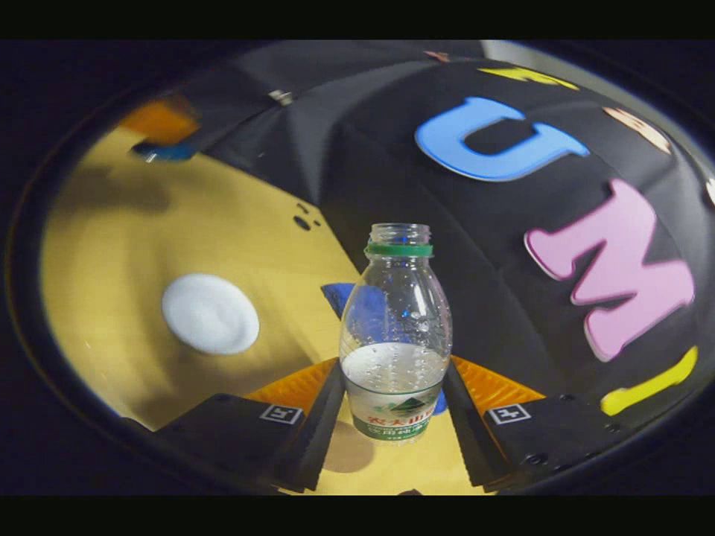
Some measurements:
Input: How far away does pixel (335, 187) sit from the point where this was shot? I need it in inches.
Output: 28.3 in
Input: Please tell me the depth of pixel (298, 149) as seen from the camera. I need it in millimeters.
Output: 716 mm
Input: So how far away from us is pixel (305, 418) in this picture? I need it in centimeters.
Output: 7.6 cm
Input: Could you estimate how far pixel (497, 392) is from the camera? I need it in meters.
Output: 0.084 m
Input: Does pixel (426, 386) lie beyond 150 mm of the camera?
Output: No
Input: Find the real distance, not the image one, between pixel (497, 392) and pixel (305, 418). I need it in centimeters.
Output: 8.5 cm
